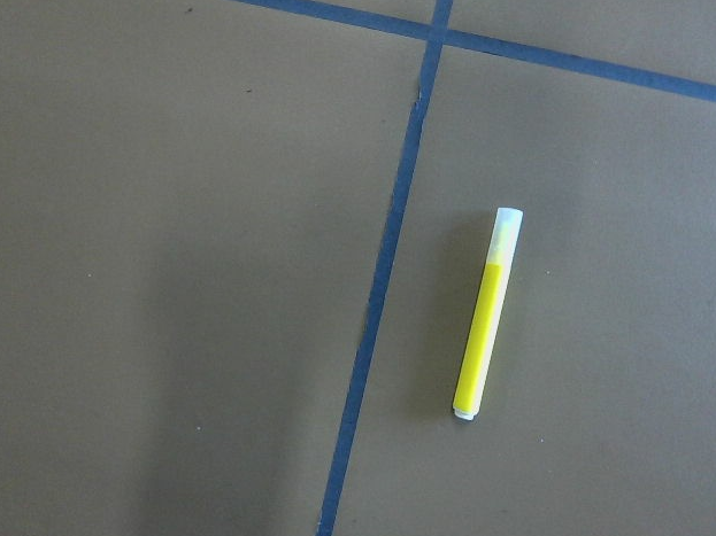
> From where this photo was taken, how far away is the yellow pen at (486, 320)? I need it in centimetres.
32.7
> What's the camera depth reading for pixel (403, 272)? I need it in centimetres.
33.9
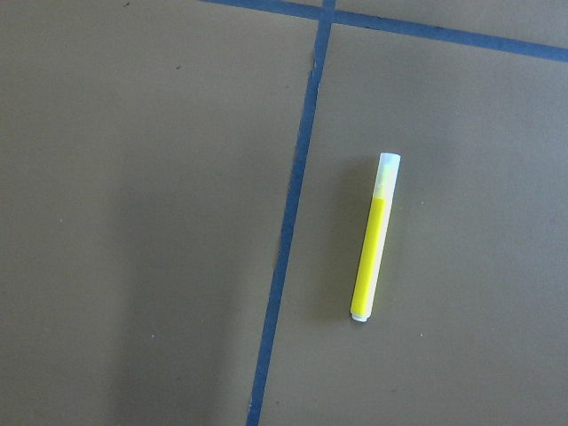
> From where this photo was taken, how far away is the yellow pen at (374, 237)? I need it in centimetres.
31.9
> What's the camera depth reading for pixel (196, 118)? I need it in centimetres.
33.0
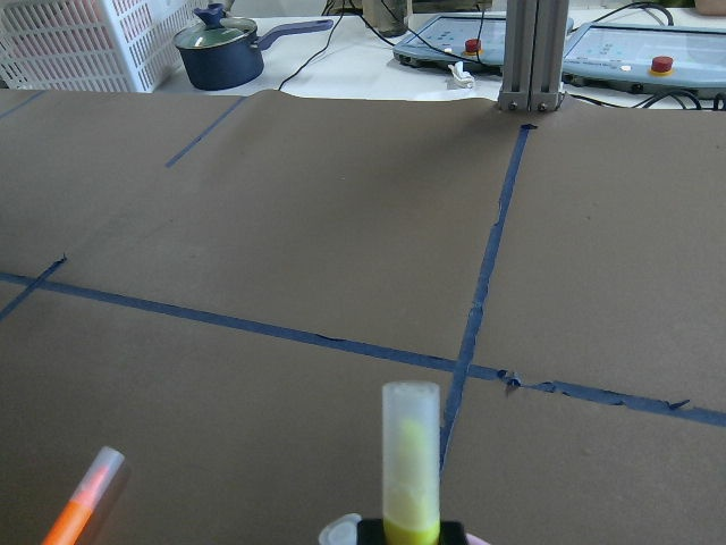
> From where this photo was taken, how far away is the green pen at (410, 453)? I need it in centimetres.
13.3
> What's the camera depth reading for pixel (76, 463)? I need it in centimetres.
34.2
